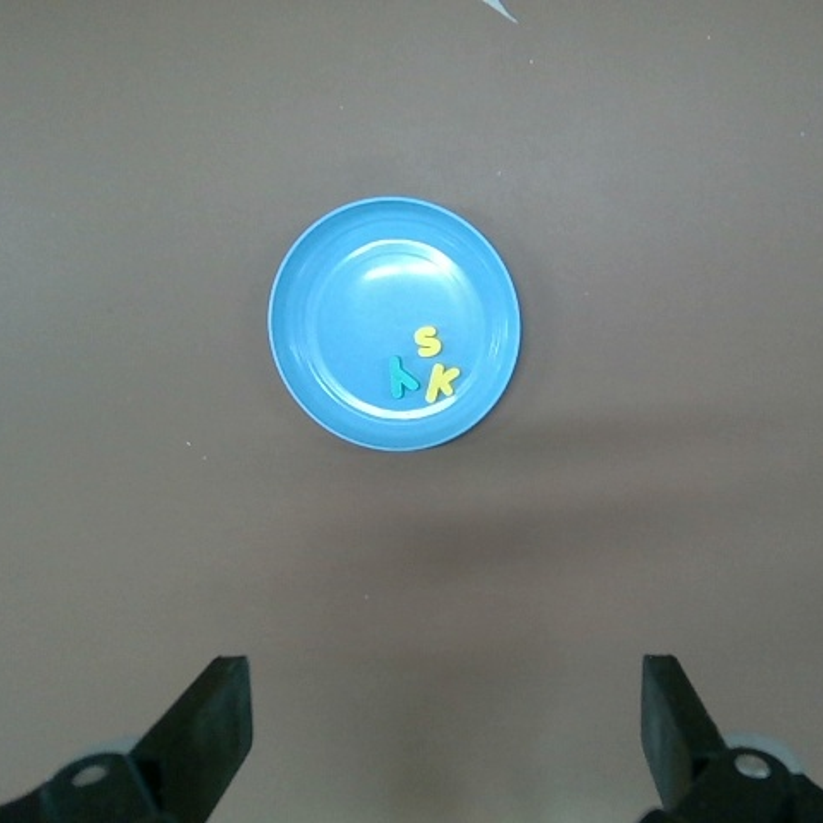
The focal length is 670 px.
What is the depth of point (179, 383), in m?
0.554
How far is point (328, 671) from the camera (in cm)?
60.0
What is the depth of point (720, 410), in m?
0.549
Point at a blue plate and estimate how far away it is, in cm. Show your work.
Location: (331, 369)
Endpoints: (394, 198), (394, 451)
Apparent span = 451 - 198 = 253 px
True span ≈ 19.8 cm
Distance = focal length * true span / apparent span = 670 * 19.8 / 253 = 52.4 cm
